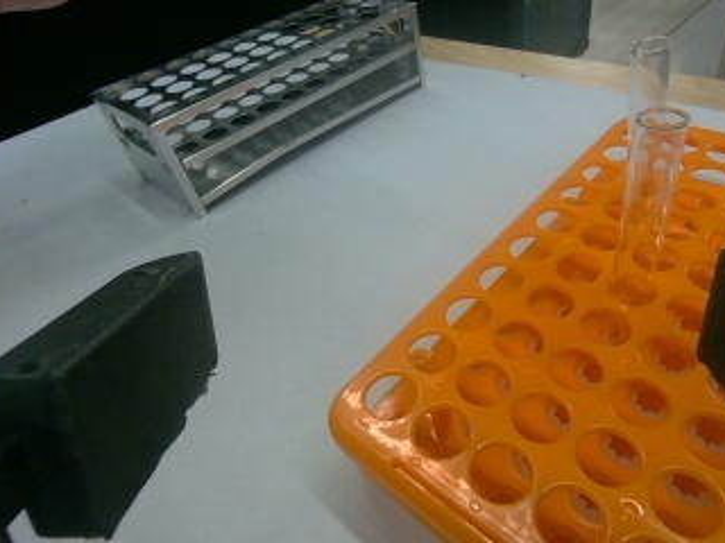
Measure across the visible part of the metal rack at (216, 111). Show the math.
True size ≈ 25.1 cm
Edges: (132, 159), (417, 48)
Size in the image = √((417 - 132)² + (159 - 48)²) = 306 px
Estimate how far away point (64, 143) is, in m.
0.468
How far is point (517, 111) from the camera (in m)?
0.406
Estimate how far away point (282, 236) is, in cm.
32.3
